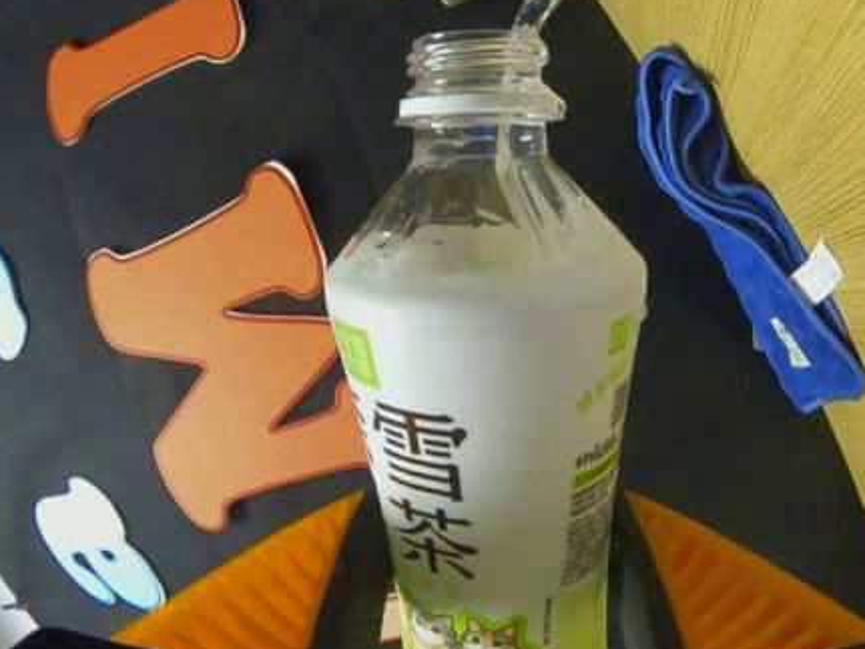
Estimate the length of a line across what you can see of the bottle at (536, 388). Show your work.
Real size ≈ 4.5 cm
Endpoints: (362, 424), (631, 369)
Apparent size = √((631 − 362)² + (424 − 369)²) = 275 px
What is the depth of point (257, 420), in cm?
59.1
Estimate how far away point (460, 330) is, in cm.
8.8
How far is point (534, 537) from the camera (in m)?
0.10
